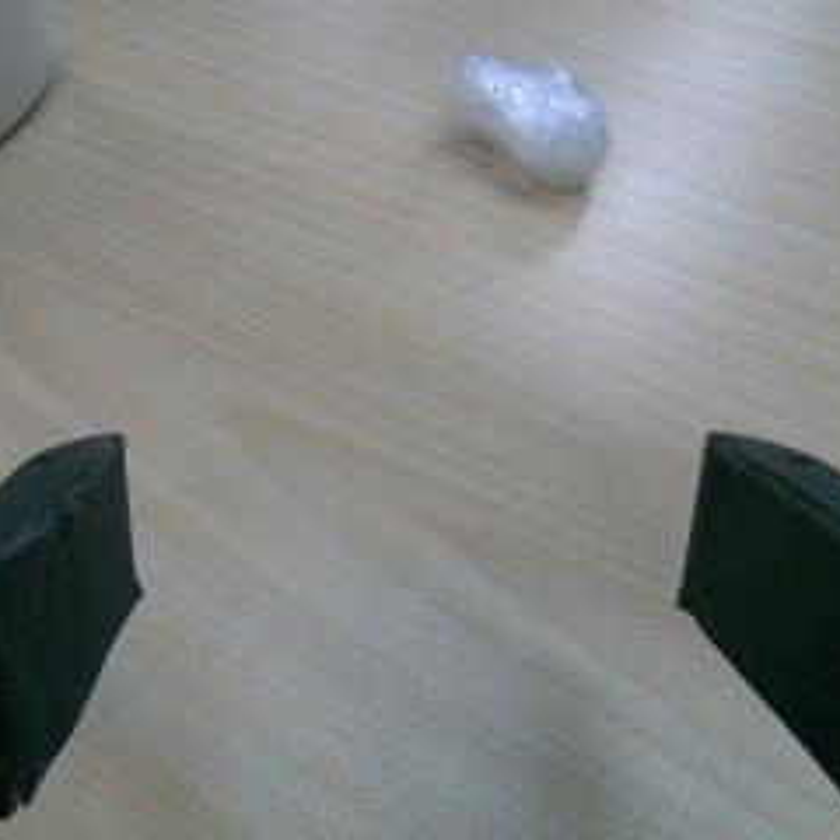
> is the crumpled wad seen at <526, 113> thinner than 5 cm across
yes
